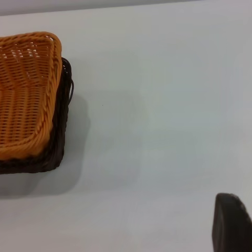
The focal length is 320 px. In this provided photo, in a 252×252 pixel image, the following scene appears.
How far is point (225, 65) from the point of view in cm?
61.5

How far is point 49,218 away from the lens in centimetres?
48.5

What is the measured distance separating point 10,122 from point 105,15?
350mm

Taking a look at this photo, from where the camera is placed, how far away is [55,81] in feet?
1.424

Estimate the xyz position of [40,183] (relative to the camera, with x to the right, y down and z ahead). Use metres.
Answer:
(-0.136, 0.093, 0.518)

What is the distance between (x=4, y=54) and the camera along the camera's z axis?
0.510 m

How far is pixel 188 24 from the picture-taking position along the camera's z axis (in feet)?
2.256

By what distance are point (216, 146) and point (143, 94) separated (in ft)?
0.543

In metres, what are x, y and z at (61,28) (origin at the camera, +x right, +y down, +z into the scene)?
(-0.142, -0.215, 0.716)

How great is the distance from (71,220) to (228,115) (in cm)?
31.3

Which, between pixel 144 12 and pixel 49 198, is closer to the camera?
pixel 49 198

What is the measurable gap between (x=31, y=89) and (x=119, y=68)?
180 mm

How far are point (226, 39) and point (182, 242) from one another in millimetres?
419

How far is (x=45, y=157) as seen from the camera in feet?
1.437

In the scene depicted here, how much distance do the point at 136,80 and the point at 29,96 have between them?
199 mm

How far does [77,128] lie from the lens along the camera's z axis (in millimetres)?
568

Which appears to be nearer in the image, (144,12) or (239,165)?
(239,165)

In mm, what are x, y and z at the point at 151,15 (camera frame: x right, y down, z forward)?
(58, -244, 713)

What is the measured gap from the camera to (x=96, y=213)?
1.583ft

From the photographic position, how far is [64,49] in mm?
680
